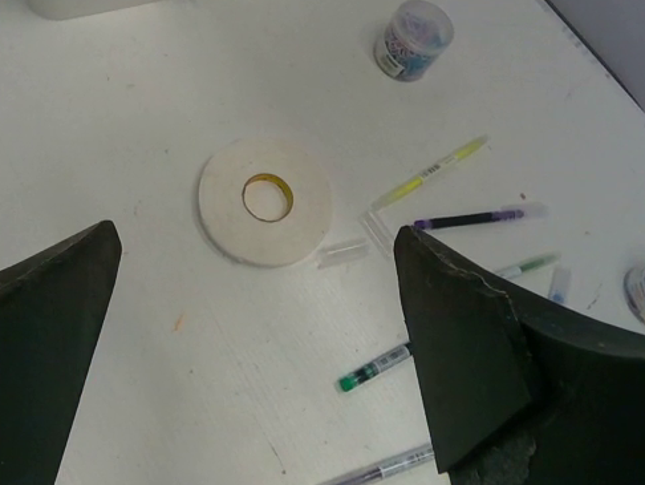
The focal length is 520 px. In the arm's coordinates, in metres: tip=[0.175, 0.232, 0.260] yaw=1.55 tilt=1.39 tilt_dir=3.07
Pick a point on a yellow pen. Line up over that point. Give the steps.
Yellow pen: pixel (473, 145)
Spot straight below the gripper: (179, 364)
Error right in the picture ≈ 0.263 m
Error up in the picture ≈ 0.215 m
Picture right, in the arm's axes = (cos(yaw), sin(yaw)) = (cos(1.55), sin(1.55)) = (0.021, 1.000)
Picture up, in the arm's axes = (-sin(yaw), cos(yaw)) = (-1.000, 0.021)
Move = error right · picture right + error up · picture up = 0.263 · (0.021, 1.000) + 0.215 · (-1.000, 0.021) = (-0.209, 0.268) m
Target = tip + move = (0.175, 0.232) + (-0.209, 0.268) = (-0.034, 0.500) m
Length of the move = √((-0.209)² + 0.268²) = 0.340 m
Lined up before moving (within 0.02 m)? 0.340 ≥ 0.02, so no
